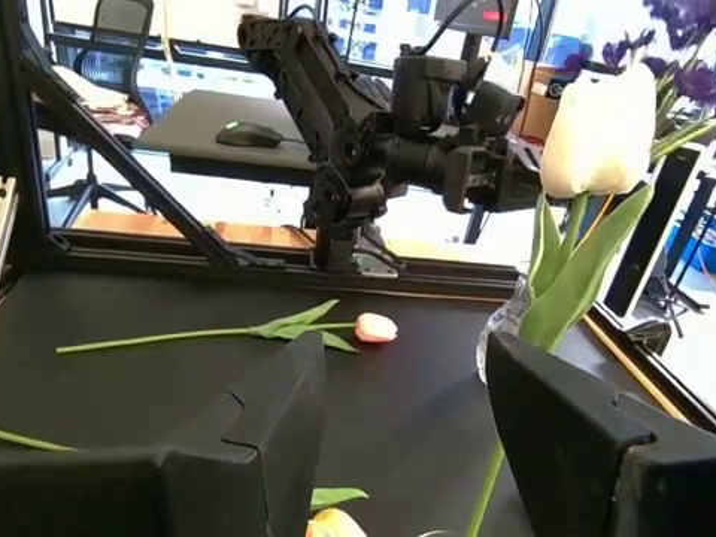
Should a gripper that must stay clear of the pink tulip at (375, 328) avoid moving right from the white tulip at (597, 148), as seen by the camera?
No.
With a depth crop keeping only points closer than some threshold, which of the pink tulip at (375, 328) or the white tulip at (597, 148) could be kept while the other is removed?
The white tulip.
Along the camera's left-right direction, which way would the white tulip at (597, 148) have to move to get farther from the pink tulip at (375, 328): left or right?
Right.
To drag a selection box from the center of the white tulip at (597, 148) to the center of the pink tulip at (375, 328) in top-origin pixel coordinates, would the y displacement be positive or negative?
Positive.
